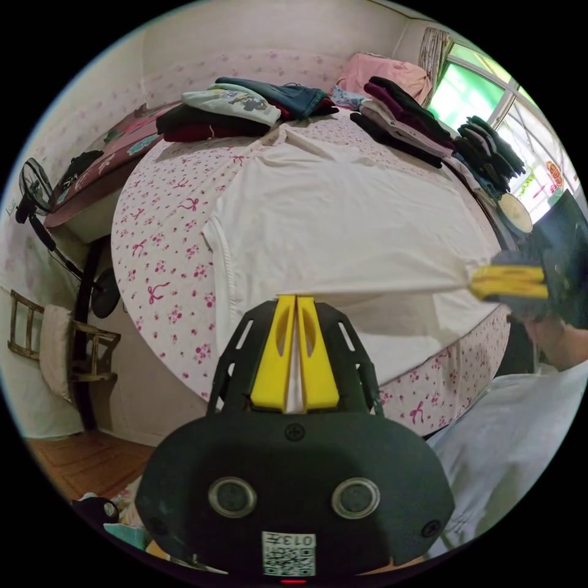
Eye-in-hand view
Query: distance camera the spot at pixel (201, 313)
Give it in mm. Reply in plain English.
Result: The spot at pixel (201, 313) has a depth from the camera of 155 mm.
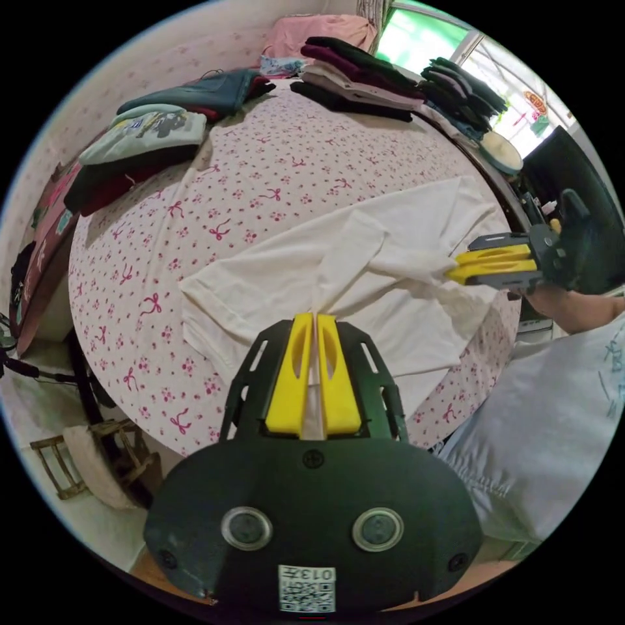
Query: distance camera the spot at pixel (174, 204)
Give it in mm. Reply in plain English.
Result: The spot at pixel (174, 204) has a depth from the camera of 174 mm.
